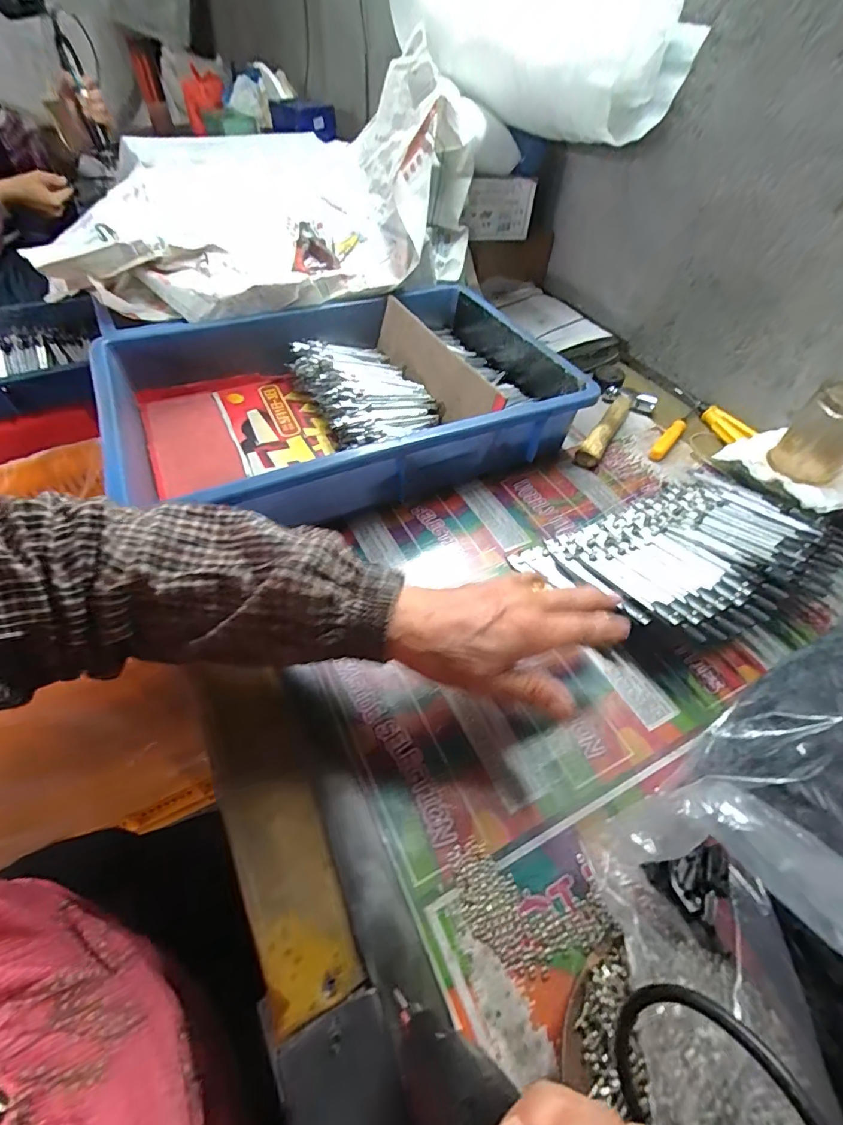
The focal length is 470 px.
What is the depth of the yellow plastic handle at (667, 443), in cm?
52.8
